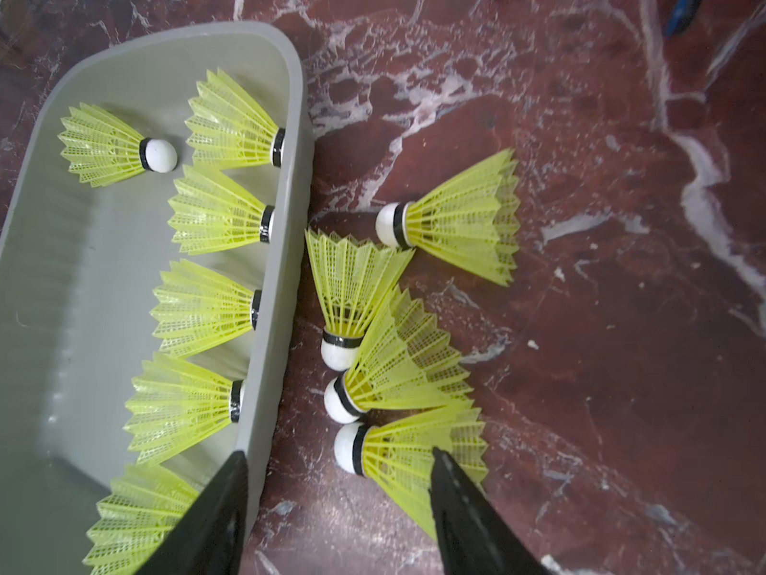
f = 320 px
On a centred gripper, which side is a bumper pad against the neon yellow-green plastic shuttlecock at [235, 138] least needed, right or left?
right
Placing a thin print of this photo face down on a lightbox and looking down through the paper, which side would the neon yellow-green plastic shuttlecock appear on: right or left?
right
